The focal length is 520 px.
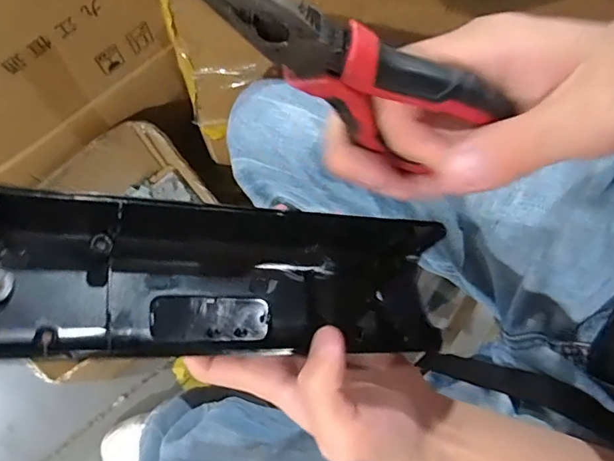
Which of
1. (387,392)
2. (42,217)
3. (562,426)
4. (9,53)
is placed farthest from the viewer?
(9,53)

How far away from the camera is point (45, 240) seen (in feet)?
0.742

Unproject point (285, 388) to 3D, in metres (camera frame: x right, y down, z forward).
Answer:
(-0.011, 0.078, 0.255)

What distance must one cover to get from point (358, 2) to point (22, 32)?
1.114 ft

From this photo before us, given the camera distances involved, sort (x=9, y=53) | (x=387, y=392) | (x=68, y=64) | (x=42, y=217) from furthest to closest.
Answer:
1. (x=68, y=64)
2. (x=9, y=53)
3. (x=387, y=392)
4. (x=42, y=217)

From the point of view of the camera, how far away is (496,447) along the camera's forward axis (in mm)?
297

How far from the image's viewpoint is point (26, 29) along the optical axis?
523mm

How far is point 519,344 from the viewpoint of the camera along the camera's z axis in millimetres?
418

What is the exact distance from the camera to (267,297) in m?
0.271

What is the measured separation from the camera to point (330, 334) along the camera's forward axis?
24.2 centimetres

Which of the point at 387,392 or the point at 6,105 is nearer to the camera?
the point at 387,392

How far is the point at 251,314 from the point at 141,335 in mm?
57

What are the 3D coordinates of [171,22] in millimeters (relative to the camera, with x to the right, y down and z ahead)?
(-121, -184, 463)

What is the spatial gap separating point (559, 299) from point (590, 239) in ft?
0.173

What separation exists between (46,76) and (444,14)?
0.433m

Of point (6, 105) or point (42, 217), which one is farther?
point (6, 105)

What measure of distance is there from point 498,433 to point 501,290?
15.7cm

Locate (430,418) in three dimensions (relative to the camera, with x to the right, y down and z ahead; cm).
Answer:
(6.6, 10.2, 28.4)

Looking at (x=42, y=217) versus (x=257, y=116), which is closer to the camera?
(x=42, y=217)

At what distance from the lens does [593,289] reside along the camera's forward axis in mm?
408

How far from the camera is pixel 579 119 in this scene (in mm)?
181

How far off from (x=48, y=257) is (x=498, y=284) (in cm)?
34.8

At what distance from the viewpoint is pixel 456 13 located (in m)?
0.489
